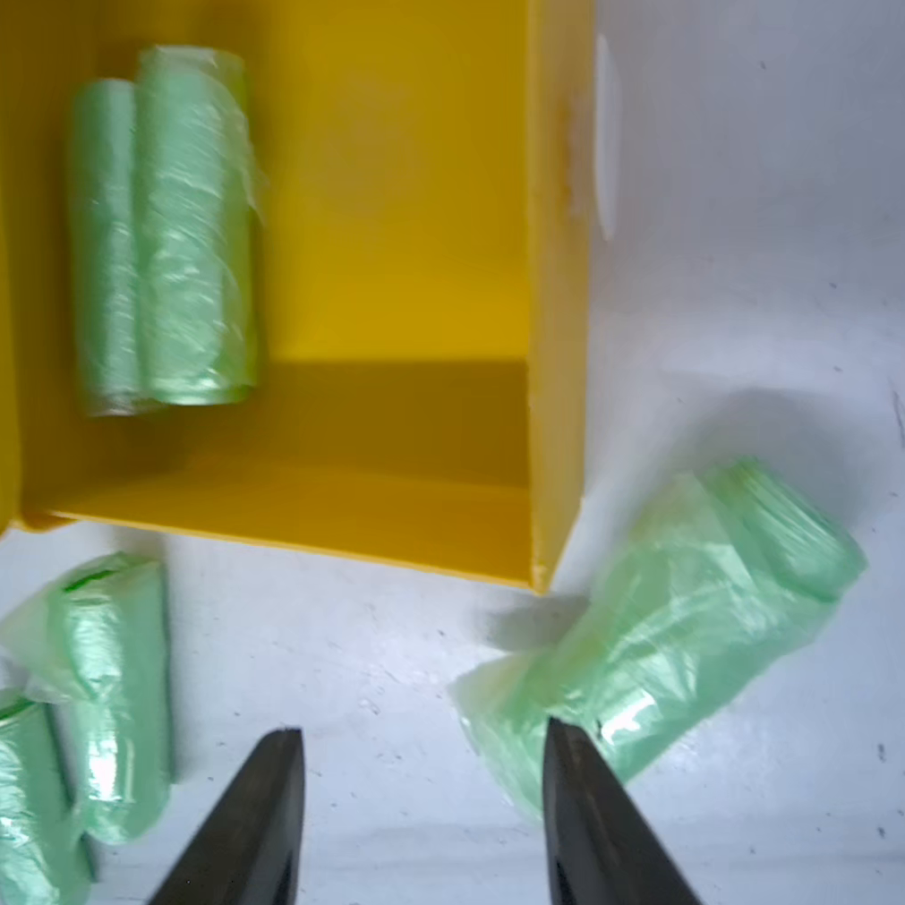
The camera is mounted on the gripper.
Question: How wide is the green roll at <194, 175>, so I know how far to open the claw? Report lengths in mm.
Answer: 37 millimeters

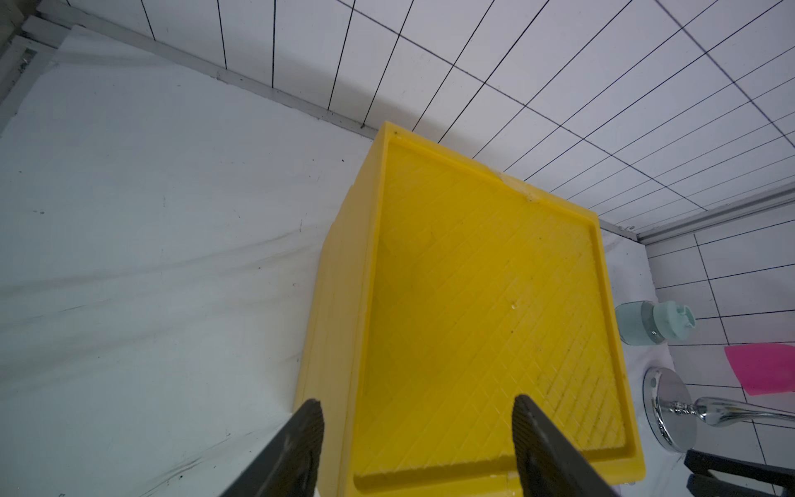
Question: How wide is the pale mint lid, so I know how far to open the claw? Report lengths in mm.
Answer: 72 millimeters

